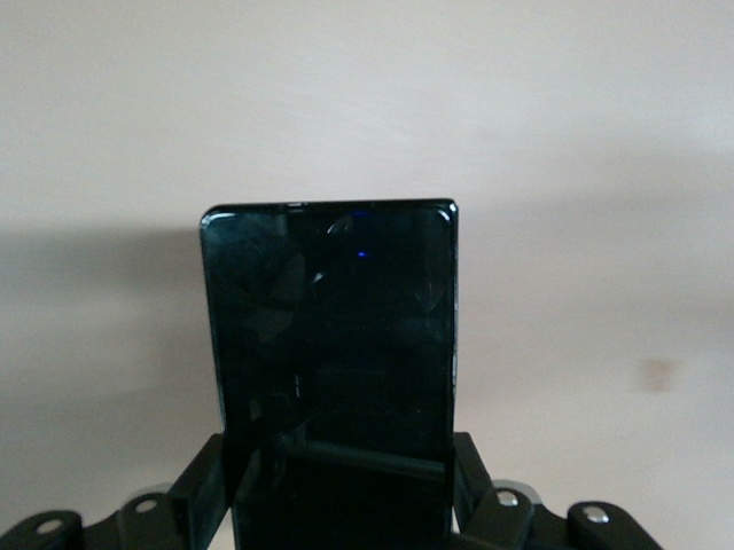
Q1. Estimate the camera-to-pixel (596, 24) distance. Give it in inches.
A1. Approx. 9.4 inches.

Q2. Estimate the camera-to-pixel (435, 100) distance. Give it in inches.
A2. Approx. 8.9 inches.

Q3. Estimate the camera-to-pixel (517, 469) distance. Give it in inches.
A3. Approx. 11.1 inches.

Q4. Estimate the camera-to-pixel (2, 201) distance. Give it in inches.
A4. Approx. 7.4 inches.

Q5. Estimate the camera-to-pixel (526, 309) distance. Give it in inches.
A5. Approx. 10.3 inches.

